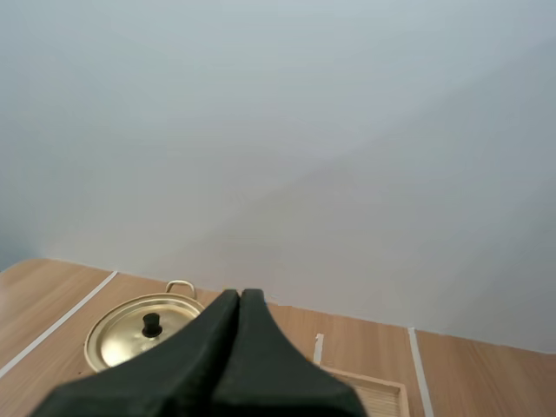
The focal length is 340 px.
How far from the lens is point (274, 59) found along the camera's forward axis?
488 millimetres

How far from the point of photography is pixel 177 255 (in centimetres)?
67.4

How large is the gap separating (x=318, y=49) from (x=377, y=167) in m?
0.194

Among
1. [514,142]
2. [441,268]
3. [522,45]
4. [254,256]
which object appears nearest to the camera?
[522,45]

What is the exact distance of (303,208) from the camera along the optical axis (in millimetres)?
575

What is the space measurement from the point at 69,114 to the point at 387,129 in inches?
21.45

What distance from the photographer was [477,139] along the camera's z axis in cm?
47.7

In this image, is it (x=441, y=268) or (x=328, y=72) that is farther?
(x=441, y=268)

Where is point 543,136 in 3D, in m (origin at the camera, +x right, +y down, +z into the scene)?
(0.363, -0.104, 0.460)

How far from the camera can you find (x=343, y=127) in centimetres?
50.7

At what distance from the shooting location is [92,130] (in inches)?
23.46

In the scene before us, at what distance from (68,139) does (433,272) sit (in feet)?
2.281

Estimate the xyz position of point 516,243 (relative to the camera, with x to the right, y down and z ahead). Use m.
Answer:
(0.373, 0.050, 0.526)

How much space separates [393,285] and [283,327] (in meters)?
0.212

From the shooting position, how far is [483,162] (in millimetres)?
488

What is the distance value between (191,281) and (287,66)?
1.491 ft

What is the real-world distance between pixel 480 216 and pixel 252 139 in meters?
0.379

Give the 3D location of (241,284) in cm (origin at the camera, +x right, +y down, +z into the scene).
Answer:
(-7.7, 14.4, 66.9)

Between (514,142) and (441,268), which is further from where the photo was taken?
(441,268)

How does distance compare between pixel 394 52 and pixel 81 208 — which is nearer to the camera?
pixel 394 52

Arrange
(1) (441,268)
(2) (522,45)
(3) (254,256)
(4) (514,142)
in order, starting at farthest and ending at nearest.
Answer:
(3) (254,256) → (1) (441,268) → (4) (514,142) → (2) (522,45)

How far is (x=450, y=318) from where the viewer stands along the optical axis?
60.3cm

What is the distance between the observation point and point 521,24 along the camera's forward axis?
417mm
